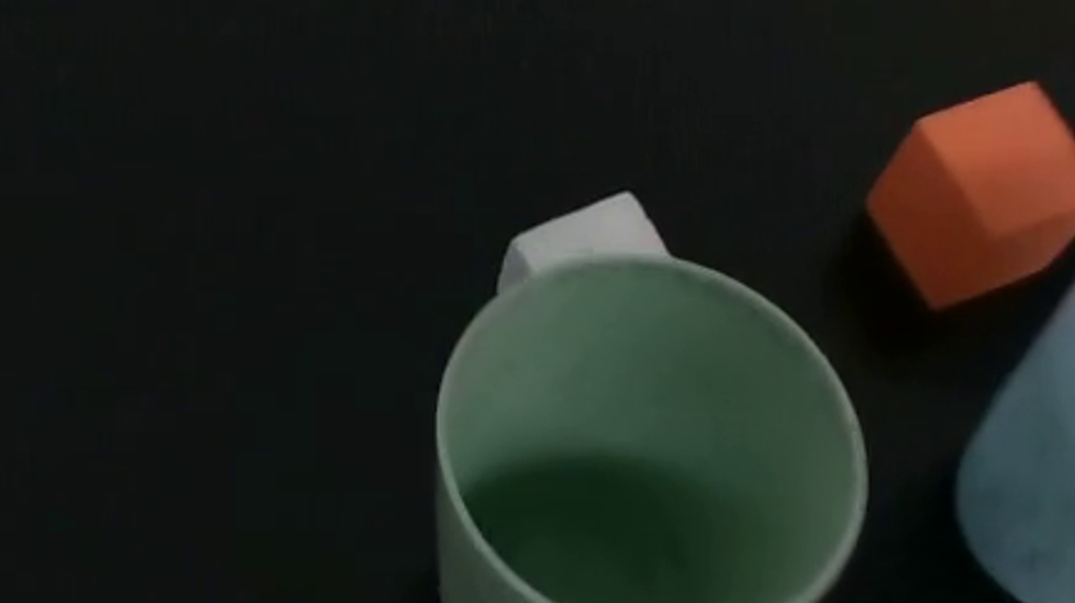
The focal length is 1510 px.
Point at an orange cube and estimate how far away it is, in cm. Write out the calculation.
Location: (989, 187)
Edges: (931, 115), (1033, 271)
Size in the image = √((1033 − 931)² + (271 − 115)²) = 186 px
Physical size ≈ 4.9 cm
Depth = focal length × physical size / size in the image = 1510 × 4.9 / 186 = 39.8 cm
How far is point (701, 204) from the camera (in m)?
0.42
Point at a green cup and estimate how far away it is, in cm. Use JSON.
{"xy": [651, 452], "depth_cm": 34.4}
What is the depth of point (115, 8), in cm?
43.1
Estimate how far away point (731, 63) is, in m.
0.45
